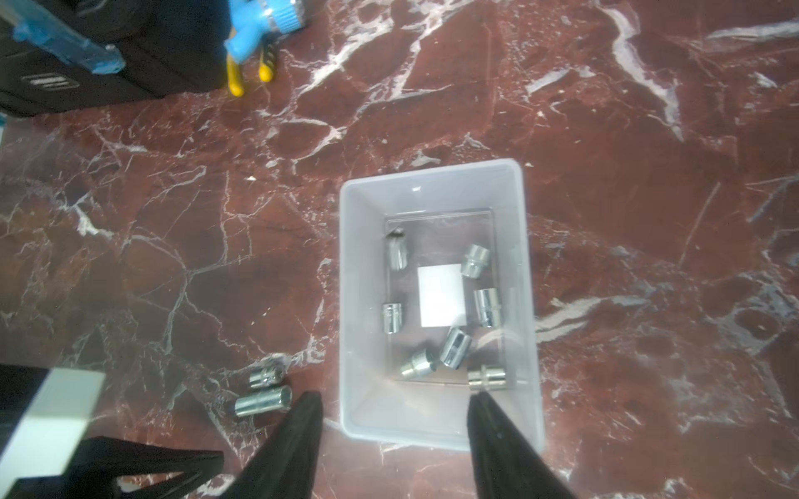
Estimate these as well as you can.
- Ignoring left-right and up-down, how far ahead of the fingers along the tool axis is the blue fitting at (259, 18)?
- ~27.1 centimeters.
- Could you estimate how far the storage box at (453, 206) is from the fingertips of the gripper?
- ~15.8 centimeters.
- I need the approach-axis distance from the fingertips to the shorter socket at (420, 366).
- ~9.5 centimeters.
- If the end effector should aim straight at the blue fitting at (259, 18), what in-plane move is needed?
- 13.1 centimeters left, 15.0 centimeters up.
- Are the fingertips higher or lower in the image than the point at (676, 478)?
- Higher.
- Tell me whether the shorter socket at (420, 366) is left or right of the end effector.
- Right.
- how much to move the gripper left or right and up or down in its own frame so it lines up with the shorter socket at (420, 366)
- 2.1 centimeters right, 8.9 centimeters down.
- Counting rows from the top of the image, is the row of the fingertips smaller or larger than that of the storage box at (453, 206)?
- Larger.
